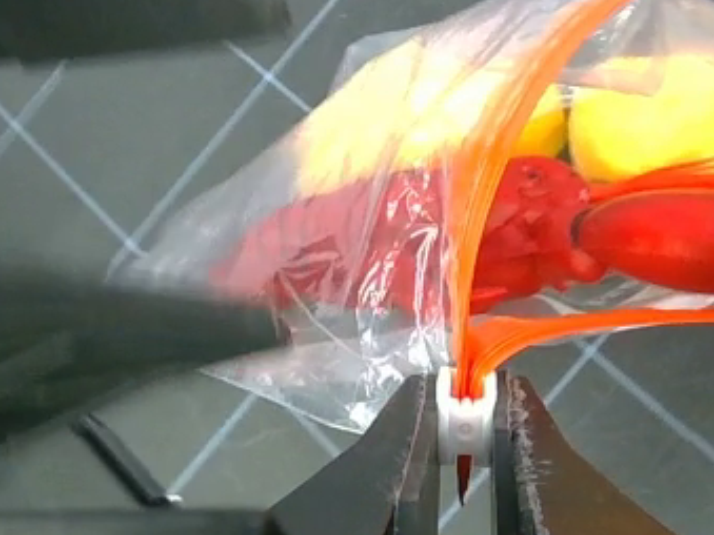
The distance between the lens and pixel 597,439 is 329 millimeters.
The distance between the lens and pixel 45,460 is 427 millimeters.
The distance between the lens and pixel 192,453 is 399 millimeters.
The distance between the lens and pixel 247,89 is 423 millimeters.
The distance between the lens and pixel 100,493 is 412 millimeters.
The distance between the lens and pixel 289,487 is 378 millimeters.
